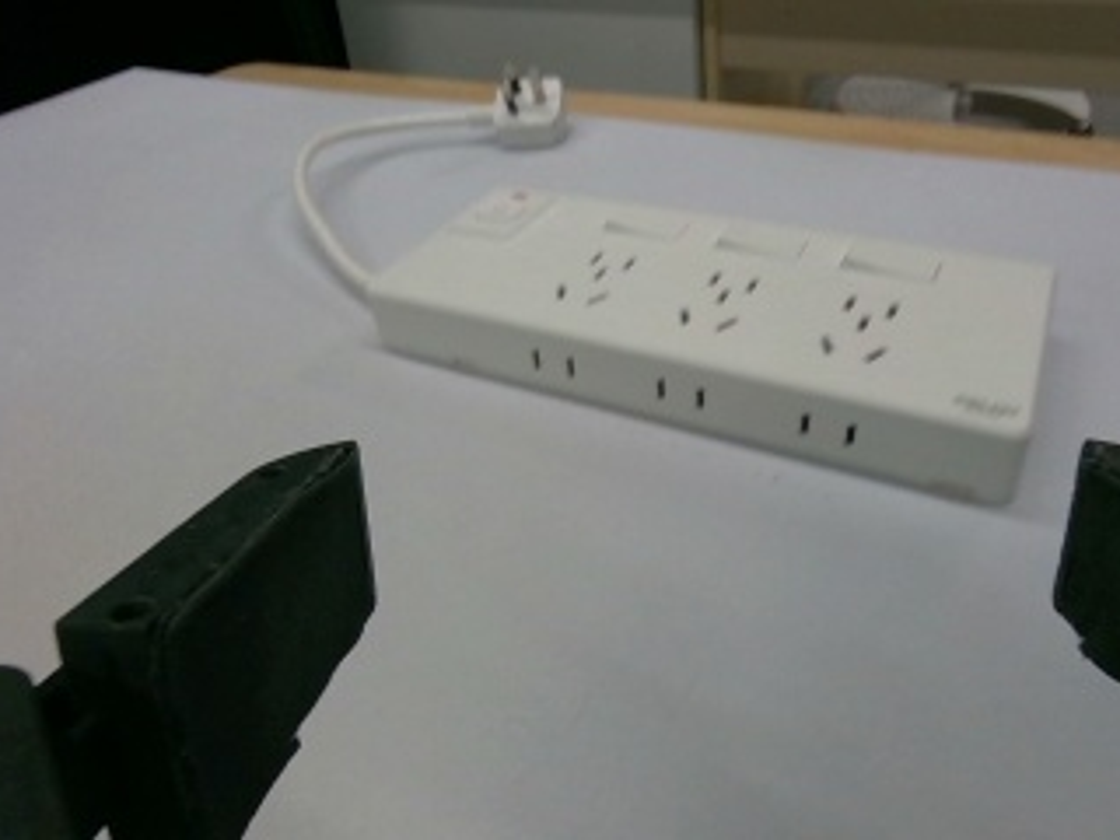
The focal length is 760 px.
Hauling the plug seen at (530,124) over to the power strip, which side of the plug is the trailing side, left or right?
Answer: Left.
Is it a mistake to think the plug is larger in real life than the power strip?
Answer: Yes.
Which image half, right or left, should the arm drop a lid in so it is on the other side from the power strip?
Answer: Left.
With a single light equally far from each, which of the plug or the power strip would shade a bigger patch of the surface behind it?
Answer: The power strip.
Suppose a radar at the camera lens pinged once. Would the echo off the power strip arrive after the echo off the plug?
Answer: No.
